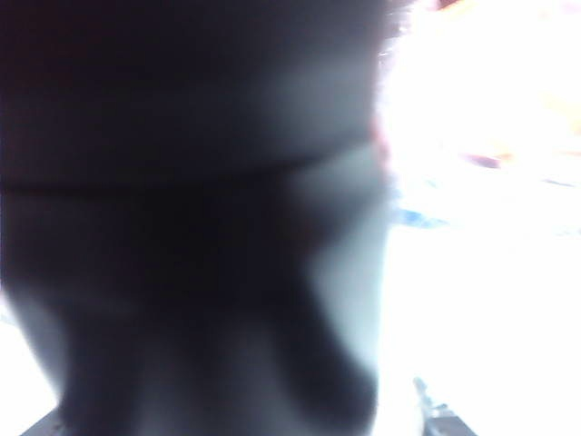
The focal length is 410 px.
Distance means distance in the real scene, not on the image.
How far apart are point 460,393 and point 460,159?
0.513ft

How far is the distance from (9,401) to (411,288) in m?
0.25

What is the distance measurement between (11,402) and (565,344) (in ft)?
1.03

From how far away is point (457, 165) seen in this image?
29.4cm

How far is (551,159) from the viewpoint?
0.27 metres

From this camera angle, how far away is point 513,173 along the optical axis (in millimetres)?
280

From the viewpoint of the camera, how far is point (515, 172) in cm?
28.0

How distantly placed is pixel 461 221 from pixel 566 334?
9.7 centimetres

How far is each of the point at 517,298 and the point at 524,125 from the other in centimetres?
11.3

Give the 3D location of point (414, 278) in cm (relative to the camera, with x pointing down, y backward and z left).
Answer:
(4.3, -29.2, -8.4)

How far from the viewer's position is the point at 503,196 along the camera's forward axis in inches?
11.06

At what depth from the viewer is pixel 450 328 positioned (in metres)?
0.25

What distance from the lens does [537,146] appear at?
271 mm

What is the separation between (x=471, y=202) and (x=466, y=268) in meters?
0.05

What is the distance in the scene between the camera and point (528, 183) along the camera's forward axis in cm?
27.3

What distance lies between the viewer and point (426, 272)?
0.969 ft

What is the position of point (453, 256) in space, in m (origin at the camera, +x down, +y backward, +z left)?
(0.030, -0.308, -0.117)

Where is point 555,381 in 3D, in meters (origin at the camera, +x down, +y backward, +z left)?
(0.087, -0.219, -0.137)
